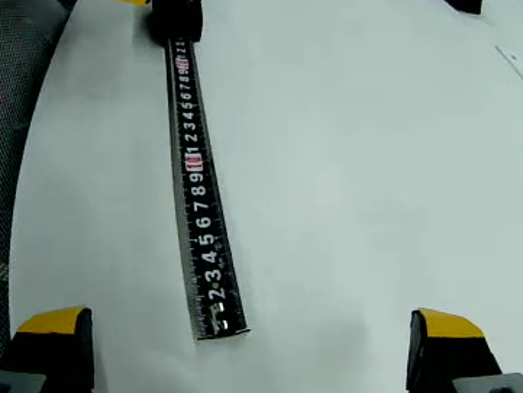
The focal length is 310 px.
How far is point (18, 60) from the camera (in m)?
0.238
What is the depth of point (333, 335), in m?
0.138
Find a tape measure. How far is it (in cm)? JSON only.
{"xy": [216, 311], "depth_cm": 13.9}
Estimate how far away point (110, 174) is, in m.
0.185
